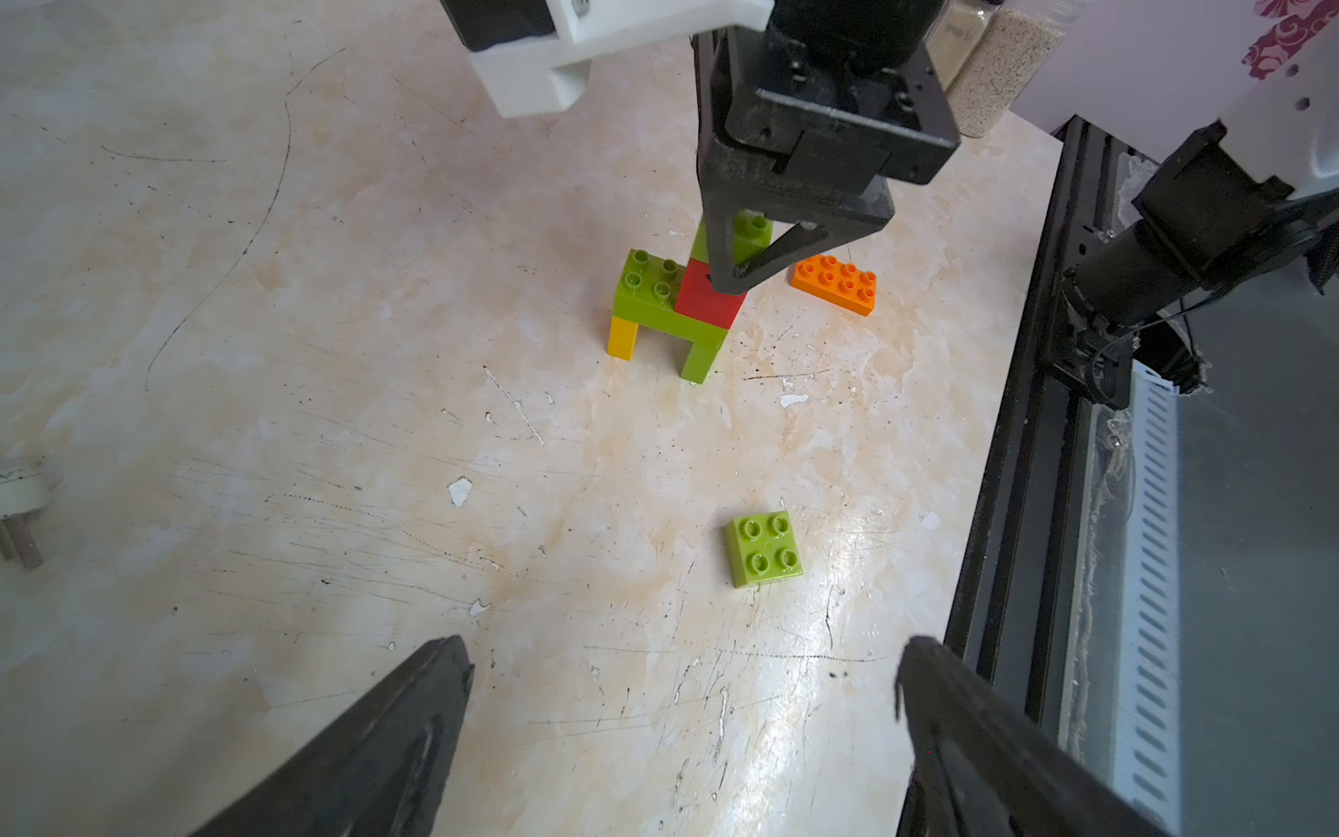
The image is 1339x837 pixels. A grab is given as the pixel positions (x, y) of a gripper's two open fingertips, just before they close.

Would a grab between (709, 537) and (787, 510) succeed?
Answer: Yes

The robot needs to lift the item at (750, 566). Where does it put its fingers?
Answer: [[711, 558], [803, 546]]

